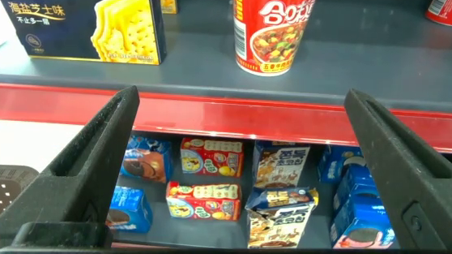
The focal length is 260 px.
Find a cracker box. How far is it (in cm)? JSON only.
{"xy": [83, 10], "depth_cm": 26.1}
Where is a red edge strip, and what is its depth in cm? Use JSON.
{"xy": [211, 116], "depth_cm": 26.5}
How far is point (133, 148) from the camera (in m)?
0.595
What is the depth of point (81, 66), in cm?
28.9
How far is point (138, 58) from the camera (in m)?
0.294
